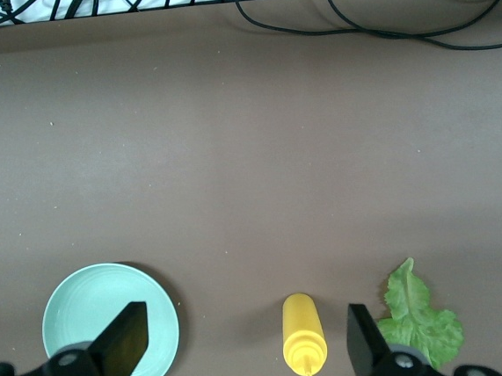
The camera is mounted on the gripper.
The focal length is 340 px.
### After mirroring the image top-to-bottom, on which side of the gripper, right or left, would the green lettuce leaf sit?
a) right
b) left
a

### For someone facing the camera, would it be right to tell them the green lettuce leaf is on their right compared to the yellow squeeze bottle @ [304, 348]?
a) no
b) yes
a

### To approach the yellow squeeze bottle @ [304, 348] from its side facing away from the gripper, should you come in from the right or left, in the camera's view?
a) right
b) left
a

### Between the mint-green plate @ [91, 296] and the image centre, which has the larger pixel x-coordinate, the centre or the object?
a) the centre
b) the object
a

